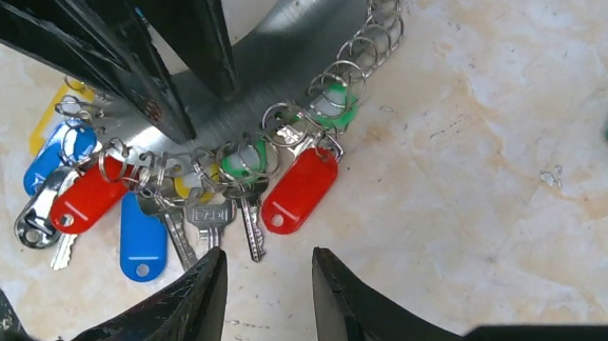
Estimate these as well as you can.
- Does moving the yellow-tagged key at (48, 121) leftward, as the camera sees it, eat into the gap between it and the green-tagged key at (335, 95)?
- no
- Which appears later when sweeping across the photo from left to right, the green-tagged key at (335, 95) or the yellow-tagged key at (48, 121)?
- the green-tagged key
